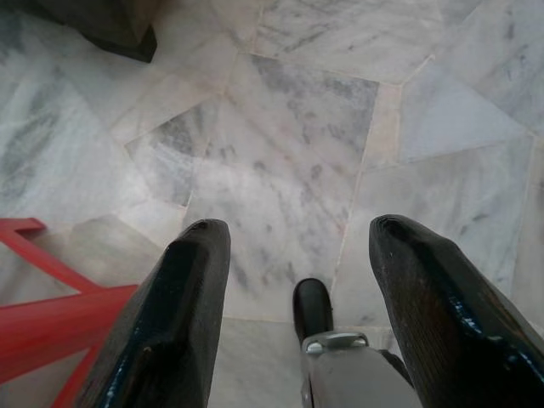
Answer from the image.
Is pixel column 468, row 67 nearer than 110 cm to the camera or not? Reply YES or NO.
YES

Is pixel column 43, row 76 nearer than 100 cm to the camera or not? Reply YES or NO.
YES

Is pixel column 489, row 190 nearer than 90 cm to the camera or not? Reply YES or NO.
YES

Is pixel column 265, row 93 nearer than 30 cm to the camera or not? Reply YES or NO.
NO

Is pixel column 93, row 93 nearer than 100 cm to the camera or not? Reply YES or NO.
YES

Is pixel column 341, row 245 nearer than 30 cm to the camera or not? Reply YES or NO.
NO

